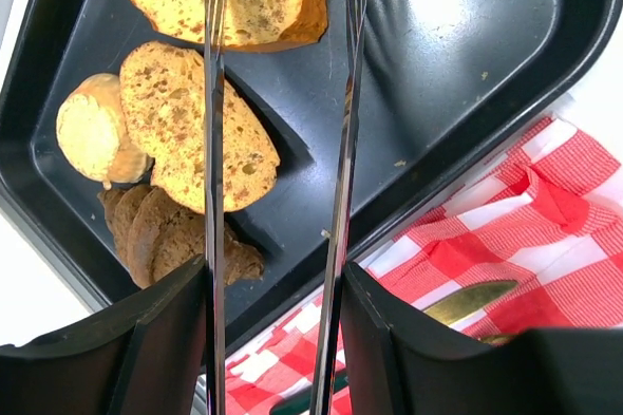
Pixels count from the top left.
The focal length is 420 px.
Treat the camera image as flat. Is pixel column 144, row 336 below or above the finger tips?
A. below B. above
A
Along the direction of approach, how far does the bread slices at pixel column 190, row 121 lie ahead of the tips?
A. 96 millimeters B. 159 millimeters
A
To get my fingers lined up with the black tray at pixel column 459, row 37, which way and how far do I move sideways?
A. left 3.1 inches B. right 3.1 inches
B
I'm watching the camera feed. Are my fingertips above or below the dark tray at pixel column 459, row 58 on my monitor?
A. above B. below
B
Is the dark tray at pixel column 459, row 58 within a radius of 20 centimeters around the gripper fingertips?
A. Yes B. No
A
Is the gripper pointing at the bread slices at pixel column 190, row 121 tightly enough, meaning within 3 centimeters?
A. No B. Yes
A
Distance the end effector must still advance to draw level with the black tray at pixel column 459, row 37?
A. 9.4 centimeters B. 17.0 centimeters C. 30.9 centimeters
A
